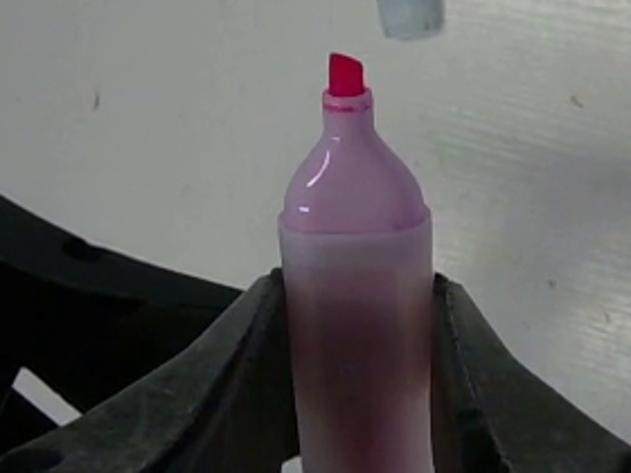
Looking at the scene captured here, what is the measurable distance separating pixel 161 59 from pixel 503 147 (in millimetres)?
199

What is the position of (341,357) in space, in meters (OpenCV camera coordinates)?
(0.004, 0.019, 0.141)

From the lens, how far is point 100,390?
0.195 m

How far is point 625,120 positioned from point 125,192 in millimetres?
282

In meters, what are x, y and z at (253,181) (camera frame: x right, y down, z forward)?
(-0.030, -0.028, 0.447)

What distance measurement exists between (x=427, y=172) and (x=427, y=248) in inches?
10.00

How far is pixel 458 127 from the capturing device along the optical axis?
14.77 inches

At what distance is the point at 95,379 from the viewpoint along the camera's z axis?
19.3 centimetres

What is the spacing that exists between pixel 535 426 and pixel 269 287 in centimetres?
6.4

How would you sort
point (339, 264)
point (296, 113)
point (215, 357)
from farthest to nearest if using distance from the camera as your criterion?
1. point (296, 113)
2. point (339, 264)
3. point (215, 357)

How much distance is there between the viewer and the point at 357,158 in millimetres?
130

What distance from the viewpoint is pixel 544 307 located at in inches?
14.38

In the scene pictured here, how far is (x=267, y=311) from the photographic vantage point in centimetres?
12.9

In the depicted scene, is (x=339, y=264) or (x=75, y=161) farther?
(x=75, y=161)

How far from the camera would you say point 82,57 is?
0.506 metres

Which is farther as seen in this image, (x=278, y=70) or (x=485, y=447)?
(x=278, y=70)

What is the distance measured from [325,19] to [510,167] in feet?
0.371

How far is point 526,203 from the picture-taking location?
363 millimetres

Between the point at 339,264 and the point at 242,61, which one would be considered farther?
the point at 242,61

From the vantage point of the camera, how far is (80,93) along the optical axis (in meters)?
0.512

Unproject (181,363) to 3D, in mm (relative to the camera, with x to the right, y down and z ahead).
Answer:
(-16, 15, 108)

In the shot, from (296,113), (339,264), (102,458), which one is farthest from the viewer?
(296,113)

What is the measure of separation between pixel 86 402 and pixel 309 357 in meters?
0.075
